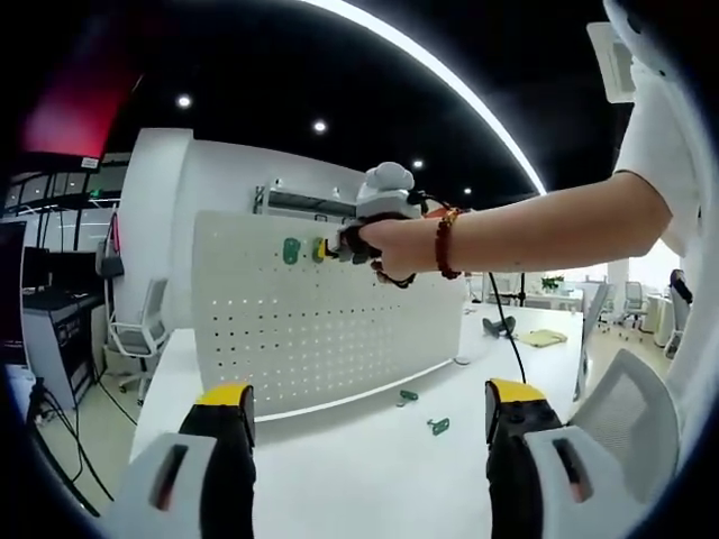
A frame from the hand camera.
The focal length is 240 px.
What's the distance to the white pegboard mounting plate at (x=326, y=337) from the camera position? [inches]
17.1 in.
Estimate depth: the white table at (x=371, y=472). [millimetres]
253 mm.
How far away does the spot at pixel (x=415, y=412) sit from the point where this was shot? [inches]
16.5 in.
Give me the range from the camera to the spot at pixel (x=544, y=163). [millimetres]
2963 mm.
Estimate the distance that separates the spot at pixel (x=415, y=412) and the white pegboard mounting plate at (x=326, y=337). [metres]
0.239 m.
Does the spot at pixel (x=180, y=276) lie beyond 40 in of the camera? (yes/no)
Yes.
